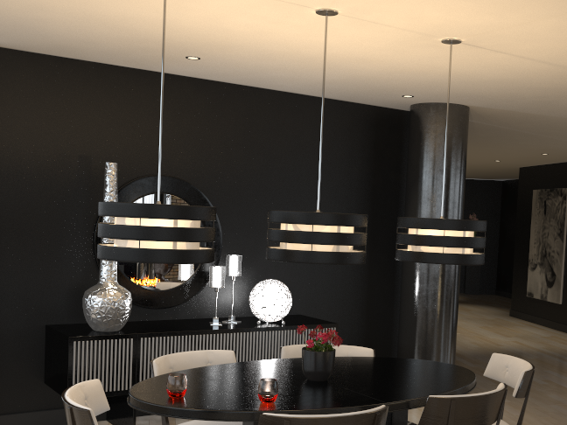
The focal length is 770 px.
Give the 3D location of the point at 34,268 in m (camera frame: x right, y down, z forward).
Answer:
(-1.81, 0.42, 5.76)

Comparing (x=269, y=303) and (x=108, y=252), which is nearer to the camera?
(x=108, y=252)

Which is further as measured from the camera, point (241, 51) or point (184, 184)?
point (184, 184)

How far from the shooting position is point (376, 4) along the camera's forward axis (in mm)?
3962

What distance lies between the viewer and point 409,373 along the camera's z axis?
439 centimetres

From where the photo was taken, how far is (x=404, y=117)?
24.8ft

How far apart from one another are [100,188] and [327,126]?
2.17 m

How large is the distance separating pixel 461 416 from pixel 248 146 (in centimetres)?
353

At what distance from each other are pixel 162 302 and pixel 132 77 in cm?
177

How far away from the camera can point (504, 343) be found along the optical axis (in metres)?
10.6

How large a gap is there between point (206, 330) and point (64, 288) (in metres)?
1.11

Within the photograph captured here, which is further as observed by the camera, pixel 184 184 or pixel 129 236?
pixel 184 184

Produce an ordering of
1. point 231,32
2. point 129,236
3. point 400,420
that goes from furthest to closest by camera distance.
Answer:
point 231,32
point 400,420
point 129,236

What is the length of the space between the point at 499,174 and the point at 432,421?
1310cm

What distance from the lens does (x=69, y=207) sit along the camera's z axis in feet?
19.3

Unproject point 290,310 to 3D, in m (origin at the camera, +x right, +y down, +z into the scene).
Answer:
(0.07, 0.88, 6.91)

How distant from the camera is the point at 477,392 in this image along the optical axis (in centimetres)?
742

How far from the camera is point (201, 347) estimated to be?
19.0 feet

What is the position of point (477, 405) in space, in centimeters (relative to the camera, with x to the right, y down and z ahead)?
(97, 96, 375)

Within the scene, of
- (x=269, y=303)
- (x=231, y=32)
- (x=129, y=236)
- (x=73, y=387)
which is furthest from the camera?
(x=269, y=303)

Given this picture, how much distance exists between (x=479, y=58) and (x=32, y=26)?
2.81 metres

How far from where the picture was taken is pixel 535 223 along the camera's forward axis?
516 inches

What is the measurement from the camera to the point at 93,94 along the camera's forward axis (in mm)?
5972
